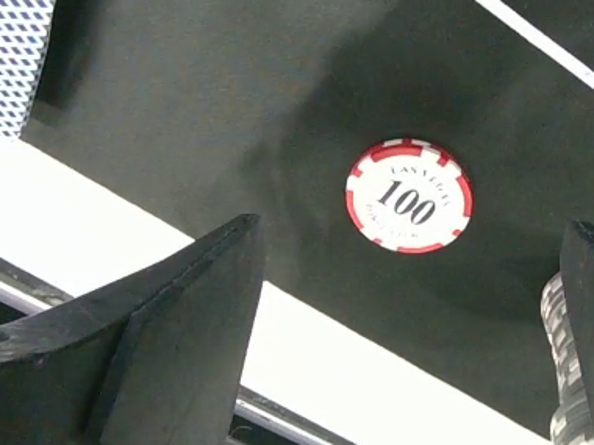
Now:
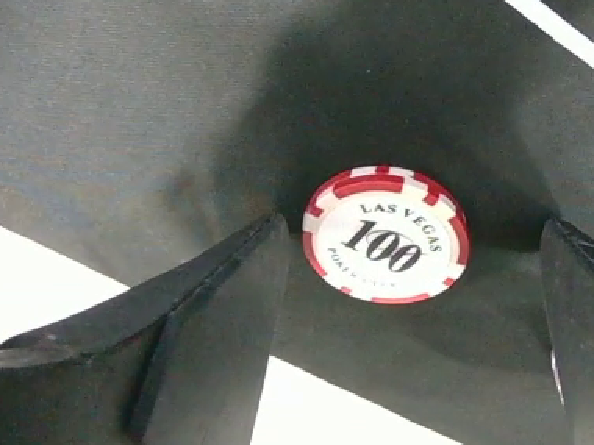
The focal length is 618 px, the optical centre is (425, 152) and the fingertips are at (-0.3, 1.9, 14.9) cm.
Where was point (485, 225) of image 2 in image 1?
[485, 186]
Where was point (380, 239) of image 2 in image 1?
[404, 196]
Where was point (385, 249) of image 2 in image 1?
[408, 204]
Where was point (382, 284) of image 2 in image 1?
[405, 235]
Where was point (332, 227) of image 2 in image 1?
[368, 186]
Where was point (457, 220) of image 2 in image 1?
[462, 179]
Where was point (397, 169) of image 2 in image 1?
[418, 141]
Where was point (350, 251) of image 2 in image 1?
[382, 206]
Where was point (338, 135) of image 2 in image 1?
[375, 116]
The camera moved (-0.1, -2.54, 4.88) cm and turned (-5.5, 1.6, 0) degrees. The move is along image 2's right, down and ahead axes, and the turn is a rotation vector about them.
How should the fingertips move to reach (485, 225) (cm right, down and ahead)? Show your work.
Match in image 1: (485, 186)
Lens distortion: small
Without the rotation = (485, 186) rotated by (5.5, -1.6, 0) degrees = (468, 127)
Parallax in y = 127 − 225 = -98 px
Pixels from centre = 127 − 152 = -25 px
Depth = (focal length × move down − pixels from centre × move ahead) / parallax = (618 × (-2.54) − (-25) × 4.88) / (-98) = (-1569.72 − (-122)) / (-98) = -1447.72 / (-98) = 14.8 cm
Right of the camera = (x − centre x) × depth / focal length = (485 − 425) × 14.8 / 618 = 1.4 cm
Down from the camera = (y − centre y) × depth / focal length = (225 − 152) × 14.8 / 618 = 1.7 cm
From the fingertips = (right, down, depth) − fingertips = (1.4, 1.7, 14.8) − (-0.3, 1.9, 14.9) = (1.7, -0.2, -0.1) cm
Between the fingers? yes
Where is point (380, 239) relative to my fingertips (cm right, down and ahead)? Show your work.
Match in image 1: (404, 196)
Lens distortion: small
Without the rotation = (404, 196) rotated by (5.5, -1.6, 0) degrees = (387, 137)
Parallax in y = 137 − 239 = -102 px
Pixels from centre = 137 − 152 = -15 px
Depth = (focal length × move down − pixels from centre × move ahead) / parallax = (618 × (-2.54) − (-15) × 4.88) / (-102) = (-1569.72 − (-73.2)) / (-102) = -1496.52 / (-102) = 14.7 cm
Right of the camera = (x − centre x) × depth / focal length = (380 − 425) × 14.7 / 618 = -1.1 cm
Down from the camera = (y − centre y) × depth / focal length = (239 − 152) × 14.7 / 618 = 2.1 cm
From the fingertips = (right, down, depth) − fingertips = (-1.1, 2.1, 14.7) − (-0.3, 1.9, 14.9) = (-0.8, 0.2, -0.2) cm
Between the fingers? yes
